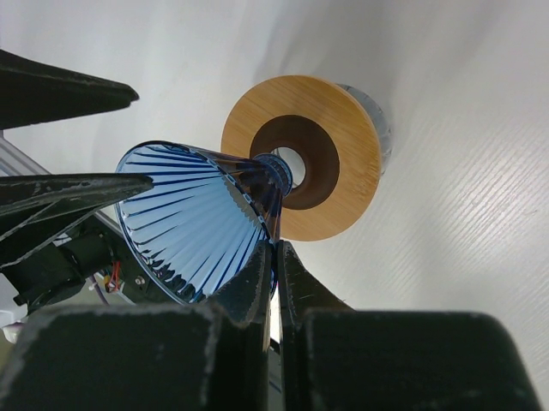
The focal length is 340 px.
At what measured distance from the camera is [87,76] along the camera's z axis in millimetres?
149

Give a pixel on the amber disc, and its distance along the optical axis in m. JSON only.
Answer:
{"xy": [344, 181], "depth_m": 0.236}

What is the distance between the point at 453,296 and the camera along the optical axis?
33.0cm

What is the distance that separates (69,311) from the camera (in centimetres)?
3.4

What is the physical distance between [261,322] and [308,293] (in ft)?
0.080

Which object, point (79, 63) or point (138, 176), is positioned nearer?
point (138, 176)

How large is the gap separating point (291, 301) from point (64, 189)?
0.369 ft

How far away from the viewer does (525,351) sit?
31.8 cm

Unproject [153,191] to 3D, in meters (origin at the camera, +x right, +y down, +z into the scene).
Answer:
(-0.069, -0.009, 0.186)

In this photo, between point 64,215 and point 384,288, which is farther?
point 384,288

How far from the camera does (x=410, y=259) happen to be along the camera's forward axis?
1.103 ft

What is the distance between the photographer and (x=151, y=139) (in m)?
0.434

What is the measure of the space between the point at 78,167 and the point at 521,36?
568mm

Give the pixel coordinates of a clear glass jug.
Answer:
(377, 119)

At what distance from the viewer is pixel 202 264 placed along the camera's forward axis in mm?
195

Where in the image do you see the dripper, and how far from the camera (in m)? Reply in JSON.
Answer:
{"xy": [189, 223], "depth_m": 0.199}

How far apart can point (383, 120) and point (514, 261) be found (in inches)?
6.80

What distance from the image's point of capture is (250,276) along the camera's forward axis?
9.8 cm

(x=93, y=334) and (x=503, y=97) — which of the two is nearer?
(x=93, y=334)

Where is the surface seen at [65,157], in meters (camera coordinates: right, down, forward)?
(-0.337, -0.080, 0.526)
